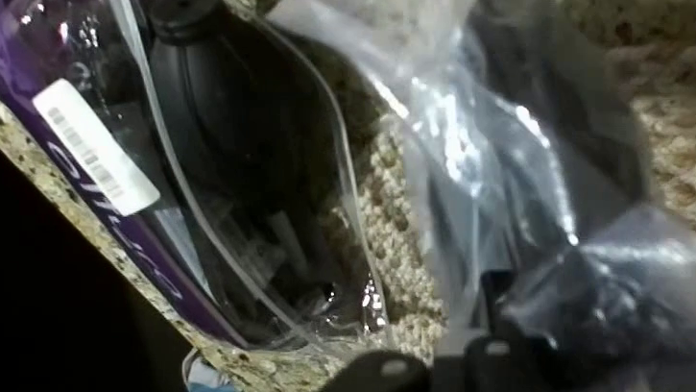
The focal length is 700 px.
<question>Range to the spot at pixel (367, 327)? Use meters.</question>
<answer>Looks like 0.358 m.</answer>
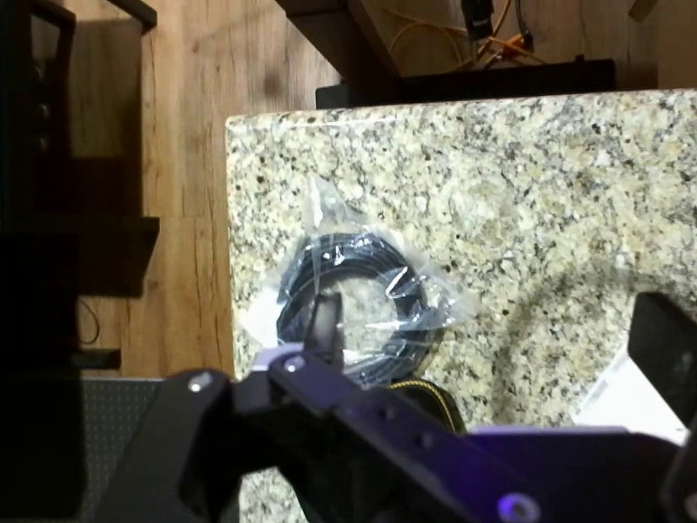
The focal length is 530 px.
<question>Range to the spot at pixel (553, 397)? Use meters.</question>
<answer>Looks like 0.426 m.</answer>
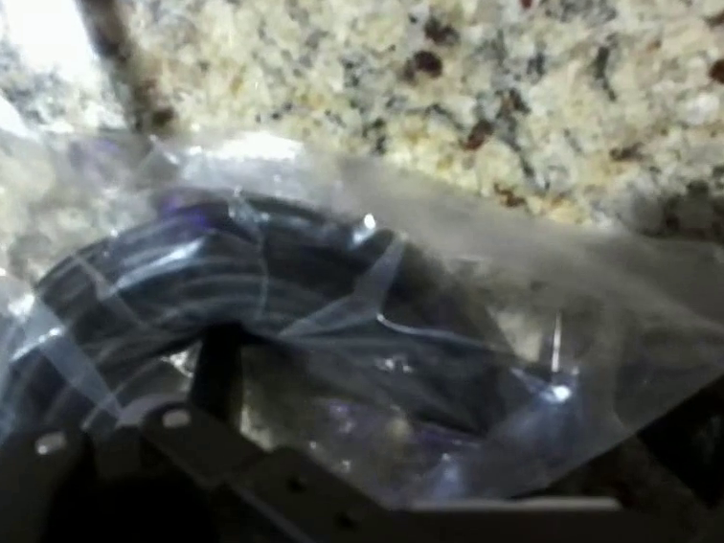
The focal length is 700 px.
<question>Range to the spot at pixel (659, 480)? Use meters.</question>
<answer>Looks like 0.169 m.</answer>
